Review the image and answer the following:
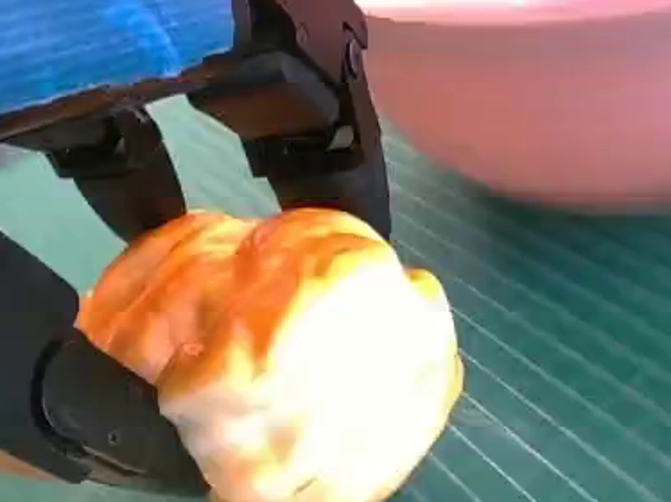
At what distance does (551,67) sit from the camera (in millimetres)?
163

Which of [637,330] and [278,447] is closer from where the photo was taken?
[278,447]

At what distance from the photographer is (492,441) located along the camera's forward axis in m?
0.190

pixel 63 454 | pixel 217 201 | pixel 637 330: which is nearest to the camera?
pixel 63 454

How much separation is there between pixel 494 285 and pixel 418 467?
0.071 metres

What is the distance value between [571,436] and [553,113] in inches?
3.20

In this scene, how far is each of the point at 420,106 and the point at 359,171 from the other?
0.070 m

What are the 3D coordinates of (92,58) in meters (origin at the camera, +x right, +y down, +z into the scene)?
(-0.022, -0.018, 0.063)

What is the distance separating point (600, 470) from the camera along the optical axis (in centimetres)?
17.8

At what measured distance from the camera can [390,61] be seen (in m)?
0.187

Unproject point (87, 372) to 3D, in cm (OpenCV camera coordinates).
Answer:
(-3.3, 1.6, 9.1)

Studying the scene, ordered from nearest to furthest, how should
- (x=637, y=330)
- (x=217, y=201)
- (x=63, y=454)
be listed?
(x=63, y=454) → (x=637, y=330) → (x=217, y=201)

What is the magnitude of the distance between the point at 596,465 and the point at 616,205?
3.15 inches

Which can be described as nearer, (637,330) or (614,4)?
(614,4)

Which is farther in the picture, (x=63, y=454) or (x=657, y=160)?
(x=657, y=160)

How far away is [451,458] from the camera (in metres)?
0.189

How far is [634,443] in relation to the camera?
0.181 metres

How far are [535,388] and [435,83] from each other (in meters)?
0.087

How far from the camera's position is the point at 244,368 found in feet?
0.342

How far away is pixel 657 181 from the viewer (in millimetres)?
194

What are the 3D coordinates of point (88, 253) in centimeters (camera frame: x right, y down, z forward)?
(-11.2, 0.1, 31.0)

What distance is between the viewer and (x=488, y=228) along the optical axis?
0.257 meters

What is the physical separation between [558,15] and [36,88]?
0.120 metres
